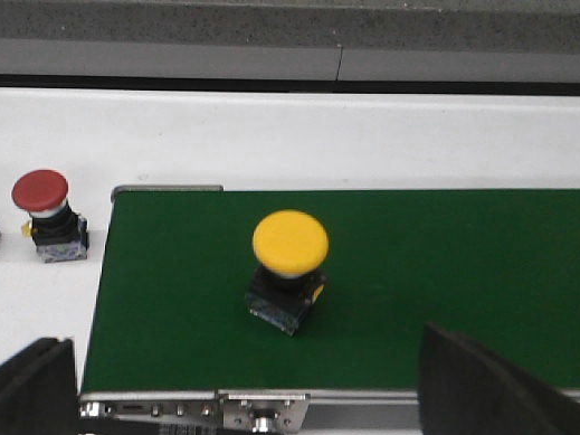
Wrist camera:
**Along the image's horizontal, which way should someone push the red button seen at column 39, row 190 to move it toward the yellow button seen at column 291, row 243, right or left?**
Right.

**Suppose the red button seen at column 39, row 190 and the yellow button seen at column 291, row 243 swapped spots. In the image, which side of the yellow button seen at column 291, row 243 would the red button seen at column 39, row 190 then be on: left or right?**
Right.

